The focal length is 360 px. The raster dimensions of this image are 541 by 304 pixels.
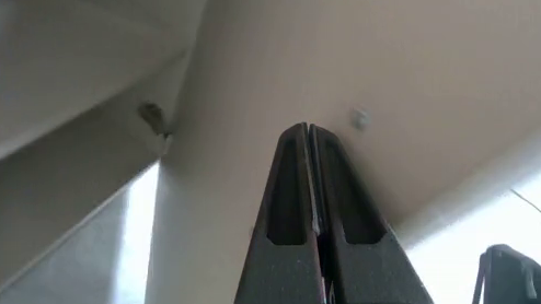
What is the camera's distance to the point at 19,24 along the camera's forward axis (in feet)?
1.33

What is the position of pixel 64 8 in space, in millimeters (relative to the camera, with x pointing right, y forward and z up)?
(-253, 444, 177)

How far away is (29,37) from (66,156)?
10.50 inches

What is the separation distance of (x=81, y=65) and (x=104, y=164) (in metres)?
0.26

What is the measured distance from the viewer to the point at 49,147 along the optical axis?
0.61 metres

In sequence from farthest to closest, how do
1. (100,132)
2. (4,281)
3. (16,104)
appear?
(100,132), (4,281), (16,104)

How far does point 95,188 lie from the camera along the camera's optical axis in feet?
2.03

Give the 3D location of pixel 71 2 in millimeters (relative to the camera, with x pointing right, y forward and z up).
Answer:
(-250, 455, 189)

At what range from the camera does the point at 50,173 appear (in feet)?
1.94

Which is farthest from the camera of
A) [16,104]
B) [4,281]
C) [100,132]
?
[100,132]

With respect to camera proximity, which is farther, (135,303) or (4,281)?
(135,303)

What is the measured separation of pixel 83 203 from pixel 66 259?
12.1 centimetres

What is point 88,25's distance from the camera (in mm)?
446

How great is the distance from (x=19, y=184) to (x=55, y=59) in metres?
0.27

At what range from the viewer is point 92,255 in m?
0.66

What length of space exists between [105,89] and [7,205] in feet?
0.94

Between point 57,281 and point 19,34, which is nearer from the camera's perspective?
point 19,34

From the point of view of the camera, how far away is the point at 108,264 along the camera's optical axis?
2.193 feet

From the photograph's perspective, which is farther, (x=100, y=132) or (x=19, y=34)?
(x=100, y=132)

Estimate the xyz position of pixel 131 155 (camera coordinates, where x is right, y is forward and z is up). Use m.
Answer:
(-0.251, 0.657, -0.007)

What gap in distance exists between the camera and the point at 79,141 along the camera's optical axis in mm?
628

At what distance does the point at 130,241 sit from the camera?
2.317 ft

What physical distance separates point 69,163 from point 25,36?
0.27 meters
